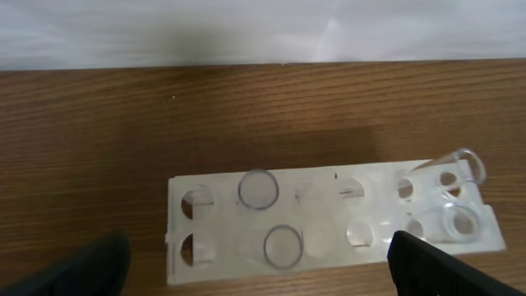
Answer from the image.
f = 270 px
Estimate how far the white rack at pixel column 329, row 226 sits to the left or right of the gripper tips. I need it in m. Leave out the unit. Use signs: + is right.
0.037
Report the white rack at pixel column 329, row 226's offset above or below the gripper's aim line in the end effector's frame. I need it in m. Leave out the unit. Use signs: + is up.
-0.029
